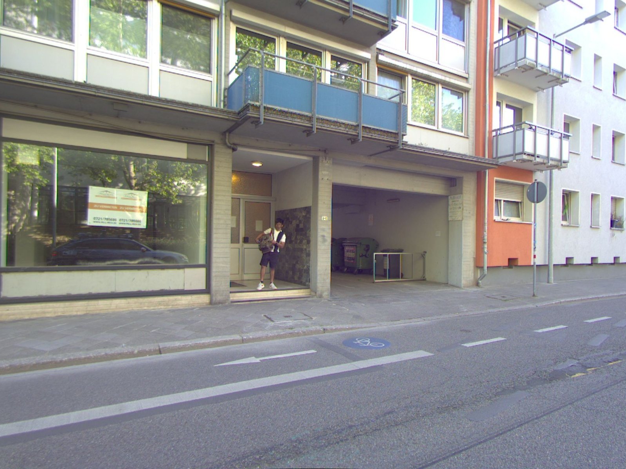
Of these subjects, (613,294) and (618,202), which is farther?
(618,202)

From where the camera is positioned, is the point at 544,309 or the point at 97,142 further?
the point at 544,309

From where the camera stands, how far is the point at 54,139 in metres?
6.89

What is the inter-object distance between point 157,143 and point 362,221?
34.3 feet

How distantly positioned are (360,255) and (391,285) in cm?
411

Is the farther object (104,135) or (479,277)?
(479,277)

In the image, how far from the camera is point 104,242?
769 inches

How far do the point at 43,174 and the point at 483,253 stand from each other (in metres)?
14.3

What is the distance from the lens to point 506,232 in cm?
1294

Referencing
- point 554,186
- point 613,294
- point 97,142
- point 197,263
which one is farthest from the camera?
point 554,186

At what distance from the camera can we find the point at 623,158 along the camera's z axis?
1716 centimetres

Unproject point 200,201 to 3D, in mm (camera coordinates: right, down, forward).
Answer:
(-2536, -722, 8723)

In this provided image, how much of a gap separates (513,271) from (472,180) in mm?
3677

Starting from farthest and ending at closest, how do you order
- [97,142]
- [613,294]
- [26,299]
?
[613,294] > [97,142] > [26,299]

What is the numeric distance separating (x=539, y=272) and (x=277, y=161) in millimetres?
10711

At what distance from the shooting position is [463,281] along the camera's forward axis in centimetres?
1213

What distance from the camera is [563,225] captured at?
1469cm

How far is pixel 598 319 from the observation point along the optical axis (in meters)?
7.72

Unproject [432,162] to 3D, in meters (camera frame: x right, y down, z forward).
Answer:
(3.50, -2.04, 11.30)

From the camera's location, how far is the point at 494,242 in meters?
12.6

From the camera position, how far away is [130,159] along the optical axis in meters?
8.05

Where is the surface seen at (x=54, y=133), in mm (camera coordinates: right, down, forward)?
(-4572, -1718, 6868)

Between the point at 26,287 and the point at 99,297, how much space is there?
1.12 m
